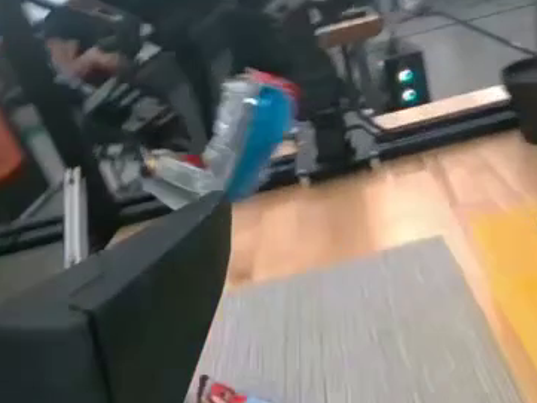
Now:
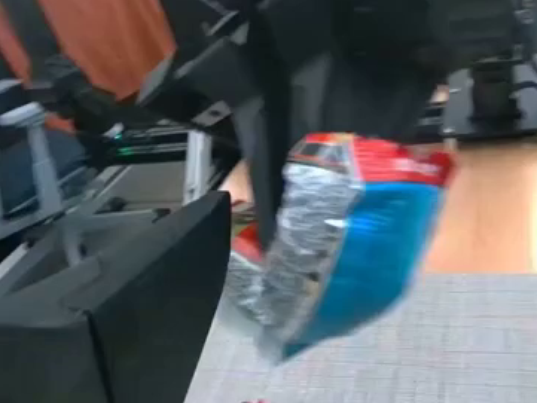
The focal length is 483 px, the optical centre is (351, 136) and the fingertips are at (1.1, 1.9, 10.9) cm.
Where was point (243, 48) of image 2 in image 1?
[175, 59]
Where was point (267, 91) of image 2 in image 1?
[192, 81]
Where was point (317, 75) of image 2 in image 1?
[225, 63]
